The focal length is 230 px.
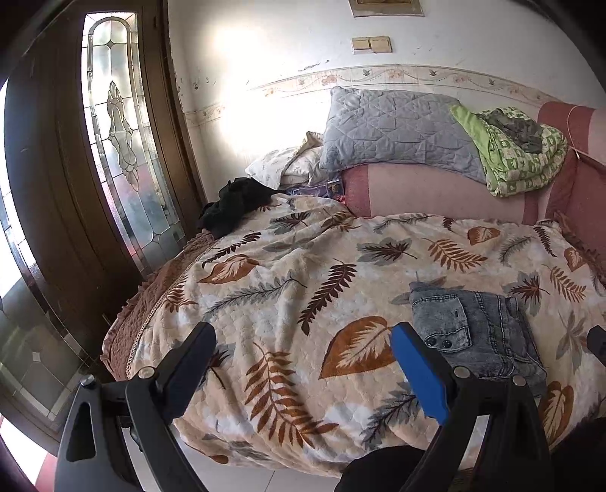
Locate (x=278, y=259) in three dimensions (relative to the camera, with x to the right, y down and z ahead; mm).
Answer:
(-60, -1, 580)

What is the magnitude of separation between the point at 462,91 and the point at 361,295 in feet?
3.27

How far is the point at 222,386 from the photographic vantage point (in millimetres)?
302

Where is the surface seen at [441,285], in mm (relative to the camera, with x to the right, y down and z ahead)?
(295, 54, 426)

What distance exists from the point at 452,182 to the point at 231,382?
832mm

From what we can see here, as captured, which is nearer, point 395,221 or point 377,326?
point 377,326

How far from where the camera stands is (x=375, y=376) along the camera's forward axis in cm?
28.2

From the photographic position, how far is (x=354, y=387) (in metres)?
0.28

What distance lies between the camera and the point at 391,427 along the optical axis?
224 mm

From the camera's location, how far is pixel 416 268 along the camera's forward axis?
484mm

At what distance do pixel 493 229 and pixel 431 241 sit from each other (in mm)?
263

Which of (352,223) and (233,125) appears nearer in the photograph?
(352,223)

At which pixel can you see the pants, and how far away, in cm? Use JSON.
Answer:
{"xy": [477, 329], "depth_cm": 24.7}

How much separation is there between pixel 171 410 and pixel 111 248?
103.4 cm

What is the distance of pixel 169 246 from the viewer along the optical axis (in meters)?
1.09

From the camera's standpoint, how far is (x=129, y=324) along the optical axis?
43.7cm

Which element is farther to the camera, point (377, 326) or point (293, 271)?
point (293, 271)

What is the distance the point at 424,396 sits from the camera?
0.07 m
